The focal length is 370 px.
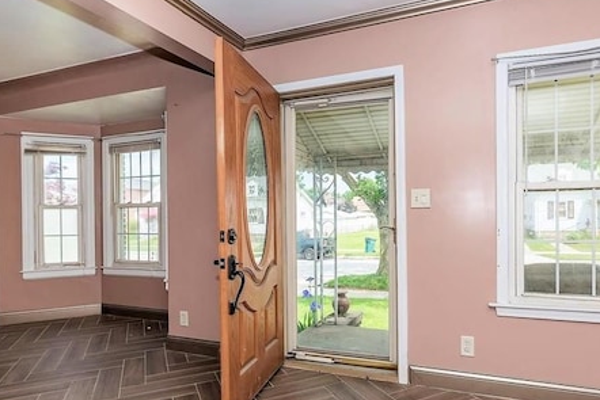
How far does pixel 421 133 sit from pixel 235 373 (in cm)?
189

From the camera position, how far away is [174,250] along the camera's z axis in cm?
333

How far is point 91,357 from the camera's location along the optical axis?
3177 mm

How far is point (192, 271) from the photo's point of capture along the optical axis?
3235 mm

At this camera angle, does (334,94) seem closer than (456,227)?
No

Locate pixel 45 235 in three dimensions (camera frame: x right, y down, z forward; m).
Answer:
(-2.92, 0.43, 4.60)

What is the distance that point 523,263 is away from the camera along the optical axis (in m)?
2.22

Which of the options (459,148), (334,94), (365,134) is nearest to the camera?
(459,148)

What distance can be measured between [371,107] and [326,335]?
212 cm

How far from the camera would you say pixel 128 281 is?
14.8 feet

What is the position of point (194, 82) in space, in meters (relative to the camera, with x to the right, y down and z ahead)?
(-0.87, -0.99, 3.32)

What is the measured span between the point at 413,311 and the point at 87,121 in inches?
166

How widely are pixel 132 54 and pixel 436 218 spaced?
9.59 ft

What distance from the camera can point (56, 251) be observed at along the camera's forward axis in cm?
463

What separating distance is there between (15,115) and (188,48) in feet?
9.84

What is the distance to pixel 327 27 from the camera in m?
2.75

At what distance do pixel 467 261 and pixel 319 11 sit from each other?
1.95 meters

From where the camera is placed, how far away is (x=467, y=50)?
7.73 ft

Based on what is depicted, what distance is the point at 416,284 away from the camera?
7.95 ft

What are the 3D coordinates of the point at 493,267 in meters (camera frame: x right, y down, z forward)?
(1.23, 0.43, 2.22)

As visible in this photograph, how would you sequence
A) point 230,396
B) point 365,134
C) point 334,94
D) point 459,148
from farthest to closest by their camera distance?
point 365,134 > point 334,94 > point 459,148 > point 230,396

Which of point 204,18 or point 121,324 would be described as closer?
point 204,18

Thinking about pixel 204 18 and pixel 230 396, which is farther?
pixel 204 18
